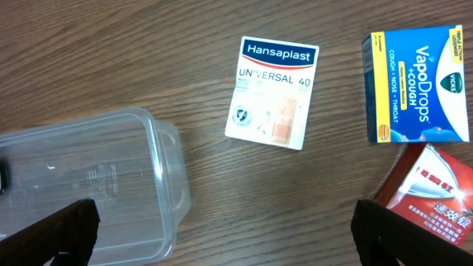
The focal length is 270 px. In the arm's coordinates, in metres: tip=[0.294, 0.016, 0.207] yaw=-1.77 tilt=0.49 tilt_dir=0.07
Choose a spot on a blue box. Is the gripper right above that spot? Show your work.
Blue box: pixel (413, 58)
Going straight down, the gripper lands at: (248, 153)
Gap right in the picture ≈ 0.163 m
Gap up in the picture ≈ 0.098 m
Picture right, in the arm's axes = (cos(yaw), sin(yaw)) = (cos(-1.77), sin(-1.77)) = (-0.198, -0.980)
Picture up, in the arm's axes = (-sin(yaw), cos(yaw)) = (0.980, -0.198)
Move = gap right · picture right + gap up · picture up = 0.163 · (-0.198, -0.980) + 0.098 · (0.980, -0.198) = (0.064, -0.179) m
Target = tip + move = (0.294, 0.016) + (0.064, -0.179) = (0.358, -0.163) m
Distance to move = √(0.064² + (-0.179)²) = 0.190 m
Lined up (within 0.02 m)? 0.190 ≥ 0.02, so no
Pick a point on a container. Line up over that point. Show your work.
Container: pixel (105, 157)
Going straight down, the gripper lands at: (248, 153)
Gap right in the picture ≈ -0.180 m
Gap up in the picture ≈ -0.008 m
Picture right, in the arm's axes = (cos(yaw), sin(yaw)) = (cos(-1.77), sin(-1.77)) = (-0.198, -0.980)
Picture up, in the arm's axes = (-sin(yaw), cos(yaw)) = (0.980, -0.198)
Move = gap right · picture right + gap up · picture up = -0.180 · (-0.198, -0.980) + (-0.008) · (0.980, -0.198) = (0.028, 0.178) m
Target = tip + move = (0.294, 0.016) + (0.028, 0.178) = (0.322, 0.194) m
Distance to move = √(0.028² + 0.178²) = 0.180 m
Lined up already (within 0.02 m)? 0.180 ≥ 0.02, so no
